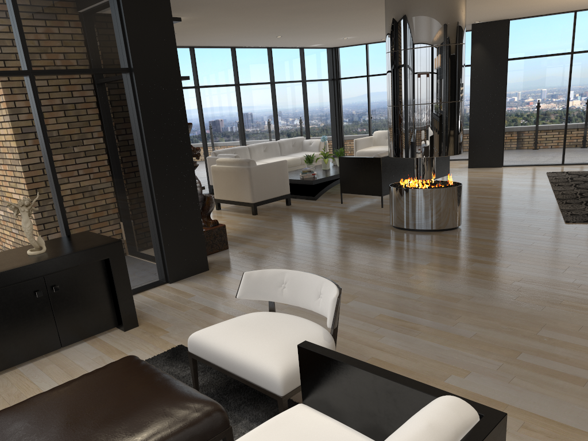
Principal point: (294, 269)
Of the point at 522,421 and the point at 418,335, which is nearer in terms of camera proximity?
the point at 522,421

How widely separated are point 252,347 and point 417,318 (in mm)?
1673

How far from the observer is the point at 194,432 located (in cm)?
210

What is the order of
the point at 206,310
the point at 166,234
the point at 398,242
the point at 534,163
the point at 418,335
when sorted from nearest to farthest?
the point at 418,335, the point at 206,310, the point at 166,234, the point at 398,242, the point at 534,163

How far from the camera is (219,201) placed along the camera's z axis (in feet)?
27.7

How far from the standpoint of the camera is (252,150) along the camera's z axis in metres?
10.3

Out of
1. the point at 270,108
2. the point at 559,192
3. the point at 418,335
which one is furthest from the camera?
the point at 270,108

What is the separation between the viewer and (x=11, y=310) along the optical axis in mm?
3537

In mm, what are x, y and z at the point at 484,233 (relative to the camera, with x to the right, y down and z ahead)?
(2206, -407, 5875)

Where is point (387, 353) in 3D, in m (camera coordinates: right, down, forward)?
(0.62, 0.56, 3.40)

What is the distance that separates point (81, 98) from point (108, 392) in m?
3.01

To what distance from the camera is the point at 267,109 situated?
35.9 feet

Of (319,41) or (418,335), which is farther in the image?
(319,41)

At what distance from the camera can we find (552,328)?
353cm

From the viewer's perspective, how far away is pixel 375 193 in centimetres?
764

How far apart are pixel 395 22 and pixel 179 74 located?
2.51m

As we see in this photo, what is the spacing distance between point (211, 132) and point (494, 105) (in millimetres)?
5586

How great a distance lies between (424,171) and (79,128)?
3823 mm

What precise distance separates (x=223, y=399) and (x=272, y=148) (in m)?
8.39

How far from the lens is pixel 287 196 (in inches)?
328

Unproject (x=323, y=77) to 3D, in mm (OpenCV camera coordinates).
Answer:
(699, -4534, 11980)

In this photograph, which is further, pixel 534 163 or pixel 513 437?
pixel 534 163

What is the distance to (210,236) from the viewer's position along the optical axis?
5.96m
